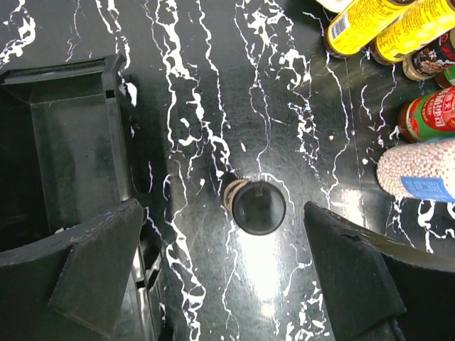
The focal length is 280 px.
distance left right from fingers to the sauce bottle at (429, 18), in cm? Just the number. Use signs: + is right.
17.6
Please estimate how far the sauce bottle at (429, 18) lies ahead of the gripper tips along its pointing axis. Measure in cm. Just the number.
17.7
